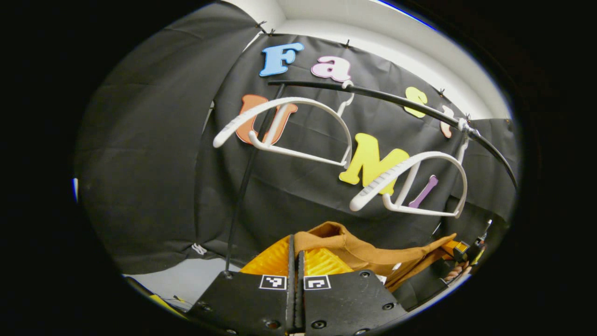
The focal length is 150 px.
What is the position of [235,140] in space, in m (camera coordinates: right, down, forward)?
(-0.312, -0.175, 0.690)

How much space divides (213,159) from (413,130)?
1103mm

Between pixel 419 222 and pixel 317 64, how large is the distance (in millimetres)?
1185

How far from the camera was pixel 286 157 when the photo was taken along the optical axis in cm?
69.3

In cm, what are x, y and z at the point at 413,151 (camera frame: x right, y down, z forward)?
(62.7, -11.8, 63.0)

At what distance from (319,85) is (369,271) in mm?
327

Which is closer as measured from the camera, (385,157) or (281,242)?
(281,242)

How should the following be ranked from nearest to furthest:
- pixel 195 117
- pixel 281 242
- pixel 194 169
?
pixel 281 242 < pixel 195 117 < pixel 194 169

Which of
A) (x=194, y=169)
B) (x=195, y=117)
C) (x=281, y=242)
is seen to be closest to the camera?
(x=281, y=242)

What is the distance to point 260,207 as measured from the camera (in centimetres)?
74.1

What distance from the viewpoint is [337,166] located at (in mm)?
690

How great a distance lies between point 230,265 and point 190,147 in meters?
1.04

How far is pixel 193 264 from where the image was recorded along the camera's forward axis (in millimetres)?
715

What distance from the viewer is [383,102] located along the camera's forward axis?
615mm

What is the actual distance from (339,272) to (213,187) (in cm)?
84.3

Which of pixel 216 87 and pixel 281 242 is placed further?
pixel 216 87

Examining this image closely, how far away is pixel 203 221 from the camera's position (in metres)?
0.78

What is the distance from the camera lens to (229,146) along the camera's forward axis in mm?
692

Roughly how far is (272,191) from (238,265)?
0.84m

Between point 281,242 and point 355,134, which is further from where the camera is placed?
point 355,134

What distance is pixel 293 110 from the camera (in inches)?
26.29

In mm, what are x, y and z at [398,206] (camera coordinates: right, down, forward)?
(96, 39, 115)

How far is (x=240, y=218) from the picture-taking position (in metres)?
0.77
